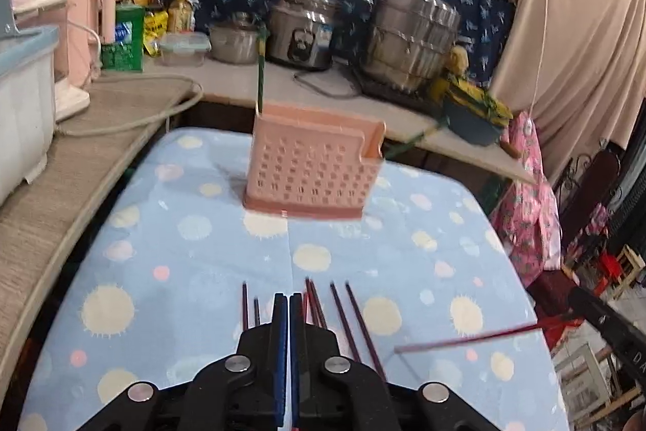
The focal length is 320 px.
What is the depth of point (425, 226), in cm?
51.5
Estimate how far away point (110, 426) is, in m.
0.050
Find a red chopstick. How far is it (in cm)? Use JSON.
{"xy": [371, 348], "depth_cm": 32.7}
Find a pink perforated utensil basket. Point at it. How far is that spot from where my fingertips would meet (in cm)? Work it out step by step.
Where the fingertips would meet: pixel (288, 301), depth: about 13.1 cm
Pink perforated utensil basket: pixel (314, 161), depth: about 40.7 cm
Ahead = object depth - fingertip depth = 40.7 - 13.1 = 27.6 cm
Right of the fingertips: about 3.4 cm
Down from the fingertips: about -11.1 cm
Distance = sqrt(ahead^2 + right^2 + down^2) = sqrt(27.6^2 + 3.4^2 + (-11.1)^2) = 29.9 cm
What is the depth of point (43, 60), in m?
0.236
